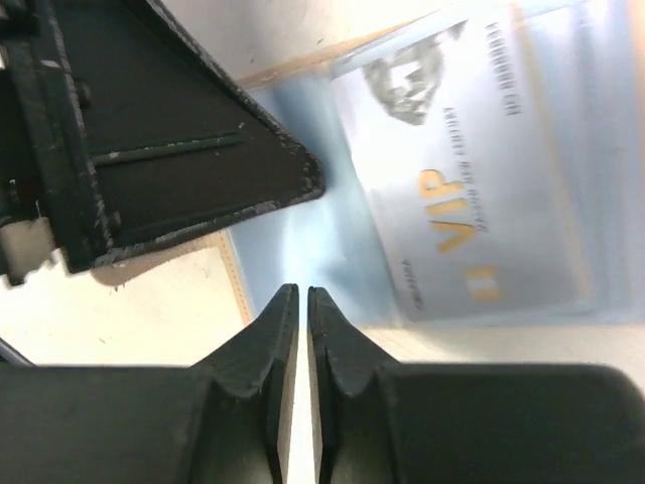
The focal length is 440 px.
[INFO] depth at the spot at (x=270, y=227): 6.8 inches
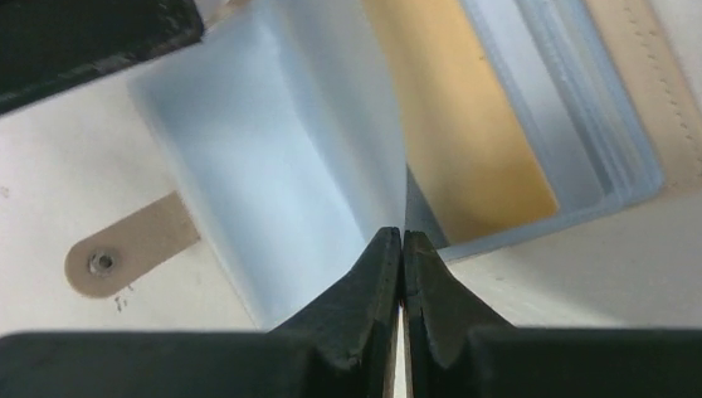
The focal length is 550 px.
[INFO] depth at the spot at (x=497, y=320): 3.3 inches
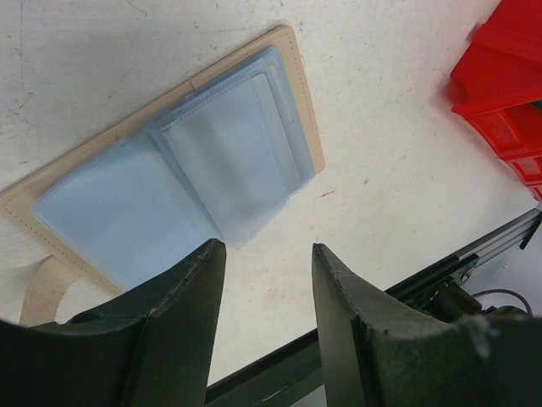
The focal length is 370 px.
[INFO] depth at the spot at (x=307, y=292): 14.0 inches
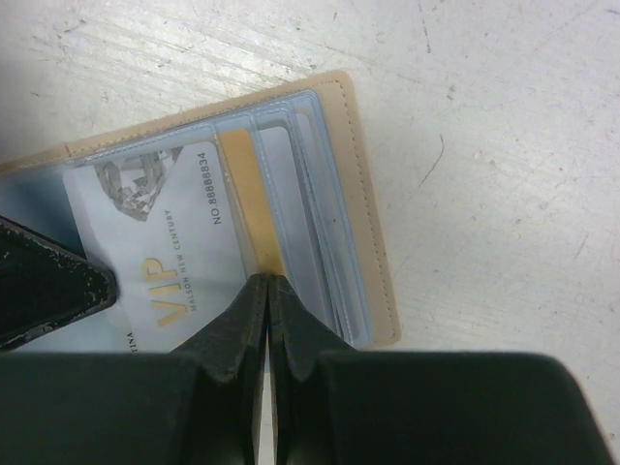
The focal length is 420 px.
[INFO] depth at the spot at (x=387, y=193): 6.2 inches
